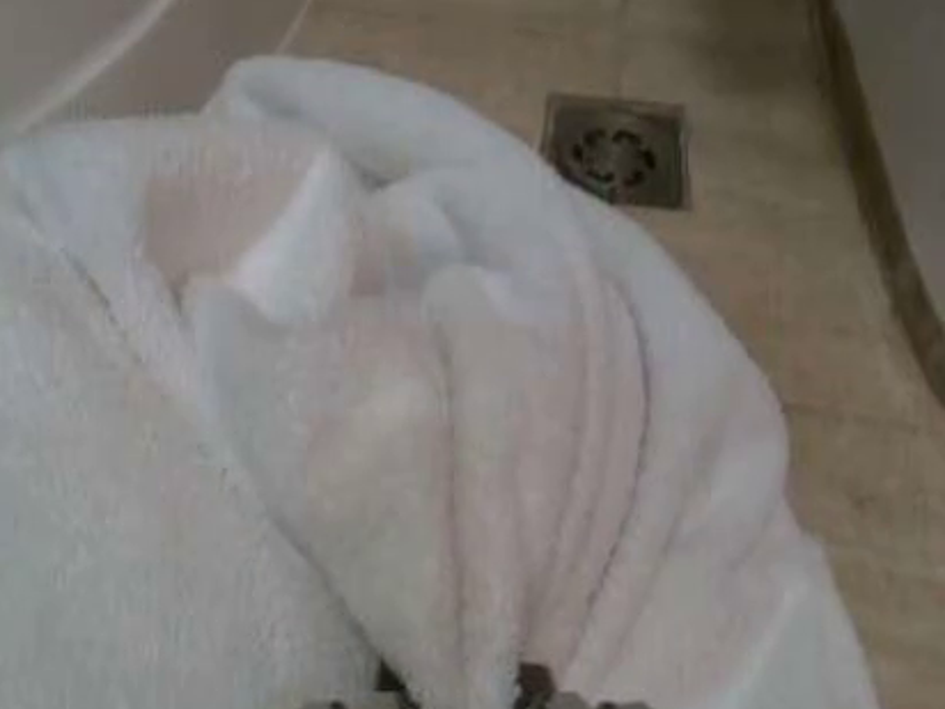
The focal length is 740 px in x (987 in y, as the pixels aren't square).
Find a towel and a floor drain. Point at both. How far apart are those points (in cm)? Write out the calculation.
Towel: pixel (47, 489), depth ≈ 19.1 cm
Floor drain: pixel (613, 145), depth ≈ 51.0 cm
Offset across the image ≈ 27.8 cm
Depth offset = 51.0 - 19.1 = 31.9 cm
Straight-line distance = sqrt(offset across the image^2 + depth offset^2) = sqrt(27.8^2 + 31.9^2) = 42.3 cm
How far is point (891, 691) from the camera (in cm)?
31.9
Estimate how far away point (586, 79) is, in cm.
54.7
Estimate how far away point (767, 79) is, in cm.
54.5
